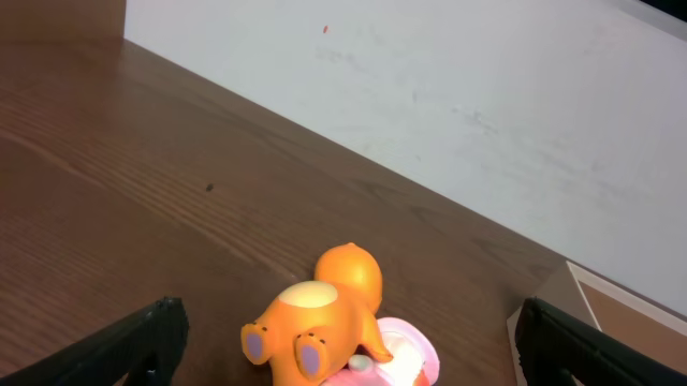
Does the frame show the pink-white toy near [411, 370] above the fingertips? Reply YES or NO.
NO
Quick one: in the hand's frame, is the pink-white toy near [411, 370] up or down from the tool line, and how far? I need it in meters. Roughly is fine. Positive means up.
-0.14
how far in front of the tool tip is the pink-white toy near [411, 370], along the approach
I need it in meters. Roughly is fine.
0.09
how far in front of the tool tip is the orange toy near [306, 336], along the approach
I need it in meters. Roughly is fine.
0.08
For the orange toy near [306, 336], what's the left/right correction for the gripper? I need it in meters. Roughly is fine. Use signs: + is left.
+0.02
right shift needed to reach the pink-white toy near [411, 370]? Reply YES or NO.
YES
